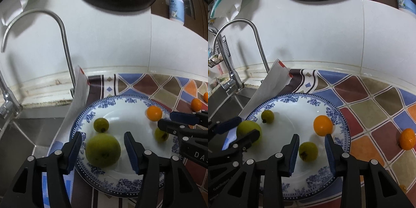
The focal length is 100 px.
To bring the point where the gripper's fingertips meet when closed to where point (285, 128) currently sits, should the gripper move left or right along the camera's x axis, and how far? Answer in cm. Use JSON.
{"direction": "left", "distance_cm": 5.2}

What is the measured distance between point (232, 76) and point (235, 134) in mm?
312

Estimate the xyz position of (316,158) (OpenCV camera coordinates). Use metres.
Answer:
(0.006, 0.077, 0.124)

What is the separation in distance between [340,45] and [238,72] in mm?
565

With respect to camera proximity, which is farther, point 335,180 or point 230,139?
point 230,139

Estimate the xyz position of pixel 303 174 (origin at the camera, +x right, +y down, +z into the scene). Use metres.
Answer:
(-0.012, 0.099, 0.113)

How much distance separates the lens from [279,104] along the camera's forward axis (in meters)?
0.22

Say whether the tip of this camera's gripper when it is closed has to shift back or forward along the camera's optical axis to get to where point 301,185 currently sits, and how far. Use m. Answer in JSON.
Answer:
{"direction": "back", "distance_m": 0.028}

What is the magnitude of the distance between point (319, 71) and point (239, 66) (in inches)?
19.95

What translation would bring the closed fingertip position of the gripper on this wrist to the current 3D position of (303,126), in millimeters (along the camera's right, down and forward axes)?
(-16, -3, 52)

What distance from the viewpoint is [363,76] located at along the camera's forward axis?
8.41 inches

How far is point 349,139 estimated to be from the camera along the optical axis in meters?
0.14

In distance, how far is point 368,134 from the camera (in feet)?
0.50

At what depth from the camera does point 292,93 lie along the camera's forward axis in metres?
0.24

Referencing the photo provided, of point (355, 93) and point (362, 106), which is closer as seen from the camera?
point (362, 106)

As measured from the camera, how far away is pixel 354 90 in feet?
0.76

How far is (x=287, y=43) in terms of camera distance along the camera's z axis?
0.840ft

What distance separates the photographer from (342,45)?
204 millimetres

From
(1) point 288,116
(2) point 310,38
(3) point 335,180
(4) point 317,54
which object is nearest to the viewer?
(3) point 335,180

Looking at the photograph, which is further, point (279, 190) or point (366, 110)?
point (366, 110)

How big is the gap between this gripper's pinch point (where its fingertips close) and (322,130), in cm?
2.7

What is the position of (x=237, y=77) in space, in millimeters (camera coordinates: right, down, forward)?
(-348, -131, 350)

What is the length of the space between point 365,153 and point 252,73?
523 millimetres

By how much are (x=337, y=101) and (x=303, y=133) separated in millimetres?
108

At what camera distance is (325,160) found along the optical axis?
0.12m

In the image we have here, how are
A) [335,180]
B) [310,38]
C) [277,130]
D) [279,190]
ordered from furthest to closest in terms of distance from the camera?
[310,38] > [277,130] > [335,180] > [279,190]

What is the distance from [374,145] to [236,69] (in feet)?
2.38
